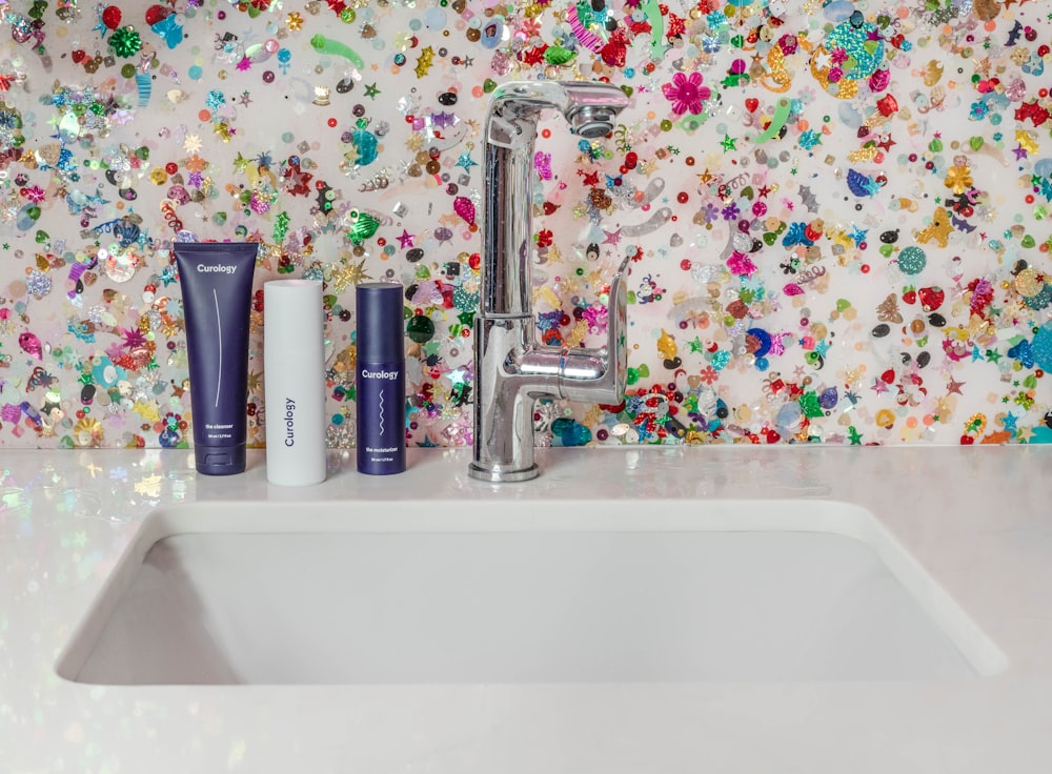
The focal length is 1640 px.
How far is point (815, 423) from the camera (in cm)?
114.7
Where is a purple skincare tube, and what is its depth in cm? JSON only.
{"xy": [217, 347], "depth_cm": 104.8}
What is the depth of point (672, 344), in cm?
113.2
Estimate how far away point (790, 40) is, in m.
1.100
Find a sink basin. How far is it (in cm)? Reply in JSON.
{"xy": [521, 596], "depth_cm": 101.2}
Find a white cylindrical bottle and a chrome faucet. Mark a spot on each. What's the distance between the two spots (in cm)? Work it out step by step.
White cylindrical bottle: pixel (295, 381), depth ≈ 103.4 cm
Chrome faucet: pixel (512, 283), depth ≈ 104.1 cm
Difference across the image ≈ 15.1 cm
Depth difference = 104.1 − 103.4 = 0.7 cm
Distance = √(difference across the image² + depth difference²) = √(15.1² + 0.7²) = 15.1 cm
